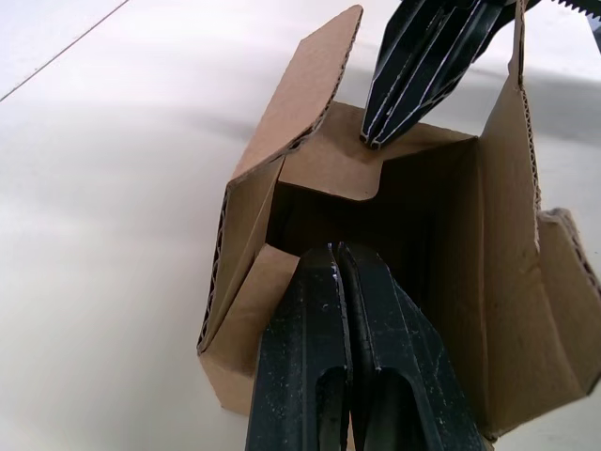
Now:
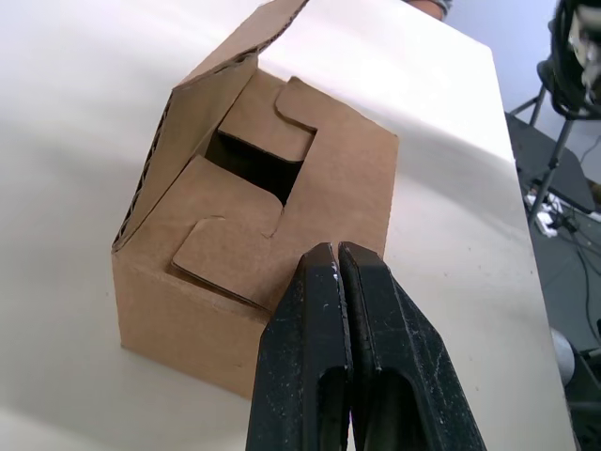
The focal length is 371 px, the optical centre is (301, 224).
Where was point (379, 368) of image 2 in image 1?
on the gripper
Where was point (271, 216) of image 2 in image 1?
hidden
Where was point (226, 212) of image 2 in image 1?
hidden
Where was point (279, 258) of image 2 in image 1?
hidden
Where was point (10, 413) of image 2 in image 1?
out of view
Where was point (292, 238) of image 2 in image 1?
hidden
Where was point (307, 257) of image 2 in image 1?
on the gripper
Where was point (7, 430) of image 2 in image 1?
out of view
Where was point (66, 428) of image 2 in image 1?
out of view
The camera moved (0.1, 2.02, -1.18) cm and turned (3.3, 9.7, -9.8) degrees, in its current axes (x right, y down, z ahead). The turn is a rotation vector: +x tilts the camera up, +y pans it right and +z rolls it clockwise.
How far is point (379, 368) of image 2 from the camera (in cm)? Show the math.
Same point in image 1: it moves with the camera, so can't triangulate
Depth by eye ≈ 5.6 cm
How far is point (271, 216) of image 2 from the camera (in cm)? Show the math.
Same point in image 1: hidden, so can't triangulate
Depth by eye ≈ 10.6 cm
